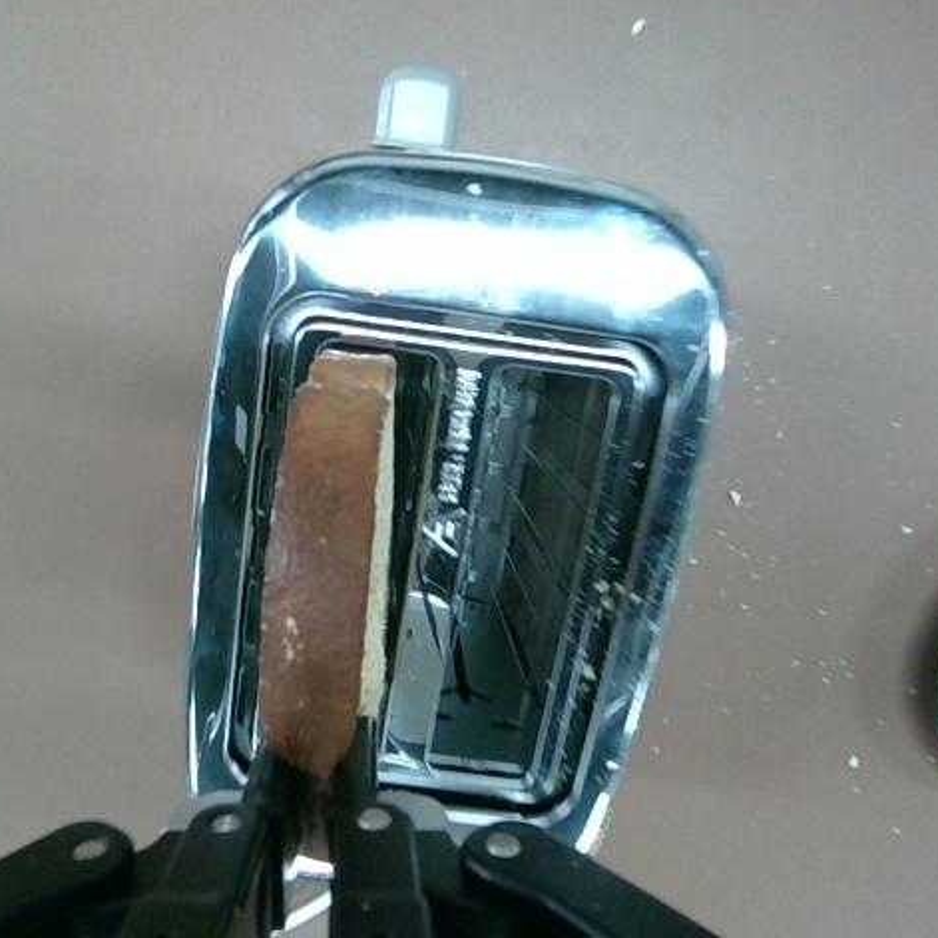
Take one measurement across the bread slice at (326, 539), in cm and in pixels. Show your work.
Real span ≈ 8.5 cm
Edge pixels: (318, 775), (334, 351)
Span in the image = sqrt((334 - 318)^2 + (775 - 351)^2) = 424 px
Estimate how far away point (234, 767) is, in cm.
25.6
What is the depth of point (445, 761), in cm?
26.2
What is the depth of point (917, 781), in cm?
46.2
